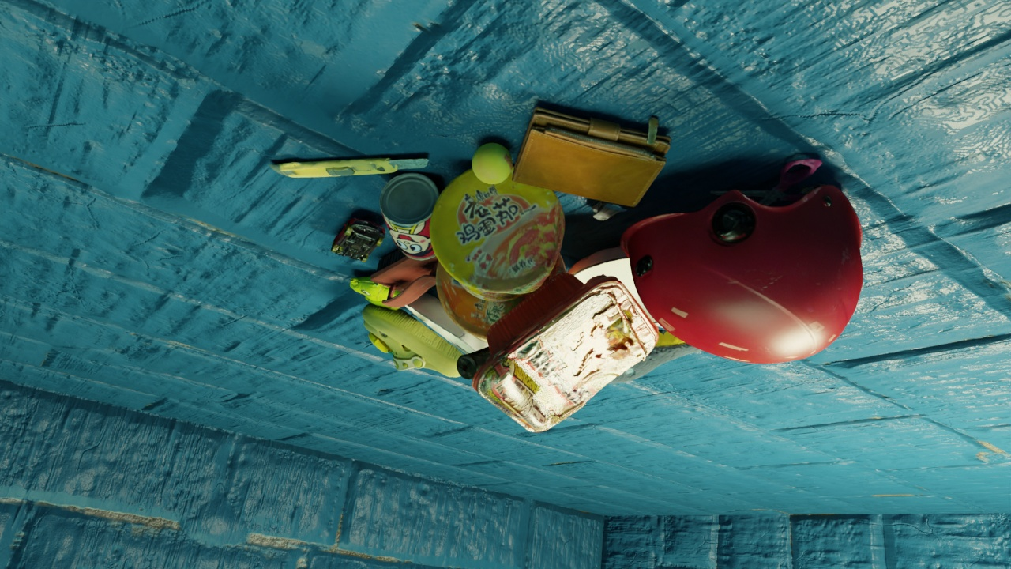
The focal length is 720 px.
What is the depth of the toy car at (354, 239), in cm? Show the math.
Edge pixels: (339, 232), (381, 243)
Actual size ≈ 5.5 cm
Size in the image = √((381 - 339)² + (243 - 232)²) = 43 px
Distance from the camera = focal length · actual size / size in the image = 720 · 5.5 / 43 = 92.1 cm
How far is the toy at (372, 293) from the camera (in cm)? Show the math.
Edge pixels: (350, 281), (393, 296)
Actual size ≈ 6.9 cm
Size in the image = √((393 - 350)² + (296 - 281)²) = 46 px
Distance from the camera = focal length · actual size / size in the image = 720 · 6.9 / 46 = 108.0 cm
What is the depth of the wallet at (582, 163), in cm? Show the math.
Edge pixels: (524, 136), (663, 166)
Actual size ≈ 13.5 cm
Size in the image = √((663 - 524)² + (166 - 136)²) = 142 px
Distance from the camera = focal length · actual size / size in the image = 720 · 13.5 / 142 = 68.5 cm
